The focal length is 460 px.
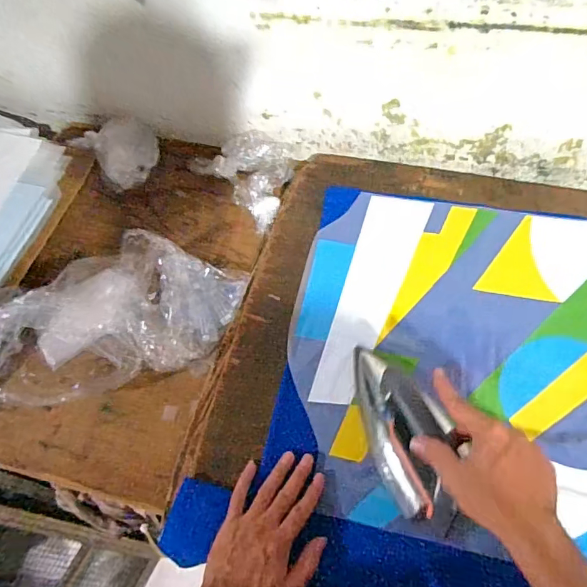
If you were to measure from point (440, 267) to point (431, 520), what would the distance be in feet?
1.091

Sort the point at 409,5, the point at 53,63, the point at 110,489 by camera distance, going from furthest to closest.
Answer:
the point at 53,63
the point at 110,489
the point at 409,5

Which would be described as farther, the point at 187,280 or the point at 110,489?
the point at 187,280

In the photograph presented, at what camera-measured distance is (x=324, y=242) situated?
2.302ft

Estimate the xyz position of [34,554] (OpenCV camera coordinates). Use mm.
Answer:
(-635, 639, 1147)

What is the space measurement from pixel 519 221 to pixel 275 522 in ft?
1.755

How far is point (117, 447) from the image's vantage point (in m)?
0.634

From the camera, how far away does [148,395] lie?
2.160 ft

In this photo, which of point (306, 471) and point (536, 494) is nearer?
point (536, 494)

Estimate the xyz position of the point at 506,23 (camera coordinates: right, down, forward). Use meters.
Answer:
(0.251, -0.319, 0.538)

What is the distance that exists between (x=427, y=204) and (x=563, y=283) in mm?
222

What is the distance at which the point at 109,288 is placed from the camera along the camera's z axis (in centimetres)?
70.8

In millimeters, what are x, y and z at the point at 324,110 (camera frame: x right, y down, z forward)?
(50, -292, 731)

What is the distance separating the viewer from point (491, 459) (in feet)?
1.298

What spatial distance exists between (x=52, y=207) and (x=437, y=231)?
616mm

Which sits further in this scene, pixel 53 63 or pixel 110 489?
pixel 53 63

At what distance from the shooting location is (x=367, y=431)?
1.875 ft

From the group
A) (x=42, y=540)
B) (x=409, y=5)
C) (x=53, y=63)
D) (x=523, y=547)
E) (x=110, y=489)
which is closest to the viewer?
(x=523, y=547)

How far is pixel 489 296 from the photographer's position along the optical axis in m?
0.640

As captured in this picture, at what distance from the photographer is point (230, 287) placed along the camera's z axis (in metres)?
0.714

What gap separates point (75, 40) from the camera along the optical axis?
766mm

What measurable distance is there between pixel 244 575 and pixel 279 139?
0.646 meters

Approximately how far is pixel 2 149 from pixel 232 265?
18.83 inches
